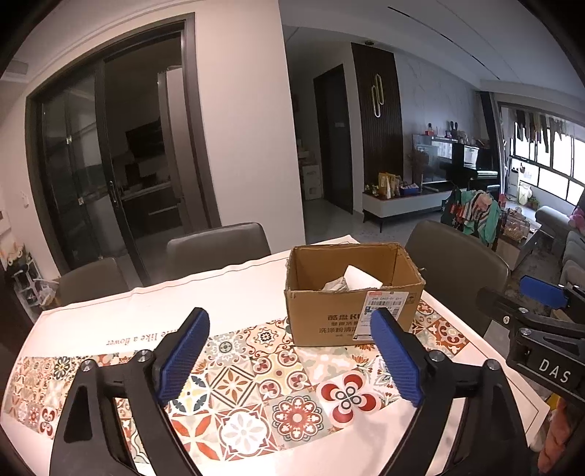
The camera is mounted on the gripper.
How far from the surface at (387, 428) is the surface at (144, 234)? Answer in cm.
367.6cm.
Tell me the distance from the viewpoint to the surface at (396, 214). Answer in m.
2.340m.
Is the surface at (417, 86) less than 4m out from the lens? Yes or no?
Yes.
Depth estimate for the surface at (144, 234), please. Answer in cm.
297.1cm.
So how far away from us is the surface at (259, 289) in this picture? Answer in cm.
59.6cm.
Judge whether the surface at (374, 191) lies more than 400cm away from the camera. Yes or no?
No.
